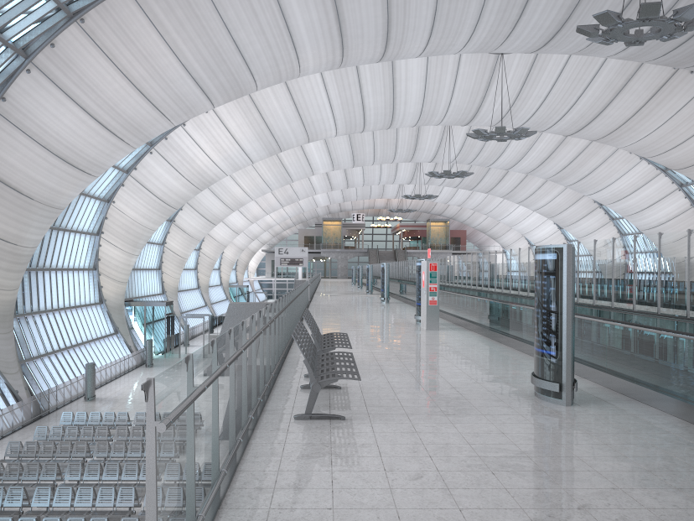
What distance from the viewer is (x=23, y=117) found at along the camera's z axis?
2785 centimetres

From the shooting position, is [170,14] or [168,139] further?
[168,139]

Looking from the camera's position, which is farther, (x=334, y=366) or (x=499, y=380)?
(x=499, y=380)

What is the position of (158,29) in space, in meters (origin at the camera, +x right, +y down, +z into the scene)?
(-6.90, -8.44, 27.29)

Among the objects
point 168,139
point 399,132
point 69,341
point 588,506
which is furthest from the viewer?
point 399,132

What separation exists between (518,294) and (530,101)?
30272 millimetres

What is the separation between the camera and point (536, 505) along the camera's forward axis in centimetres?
496

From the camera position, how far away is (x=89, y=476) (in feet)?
69.9

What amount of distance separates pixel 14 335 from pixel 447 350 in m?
26.4

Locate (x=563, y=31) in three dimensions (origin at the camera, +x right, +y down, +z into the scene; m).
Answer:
(9.41, -9.94, 32.45)

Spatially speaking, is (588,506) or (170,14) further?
(170,14)

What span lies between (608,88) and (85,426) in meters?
36.1

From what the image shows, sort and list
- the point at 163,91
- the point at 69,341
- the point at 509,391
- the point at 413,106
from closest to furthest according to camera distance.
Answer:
the point at 509,391 → the point at 163,91 → the point at 69,341 → the point at 413,106

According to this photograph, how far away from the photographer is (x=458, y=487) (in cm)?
535

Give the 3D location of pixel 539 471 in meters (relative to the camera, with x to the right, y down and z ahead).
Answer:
(1.51, 1.65, 5.82)

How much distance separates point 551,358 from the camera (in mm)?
8824

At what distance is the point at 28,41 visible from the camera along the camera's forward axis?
82.8 ft

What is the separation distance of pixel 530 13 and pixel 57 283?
94.1ft

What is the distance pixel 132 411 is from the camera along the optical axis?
3379 cm

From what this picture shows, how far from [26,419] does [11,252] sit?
702cm

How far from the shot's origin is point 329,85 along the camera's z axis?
1773 inches

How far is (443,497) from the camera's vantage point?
5109mm

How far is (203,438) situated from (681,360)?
566cm
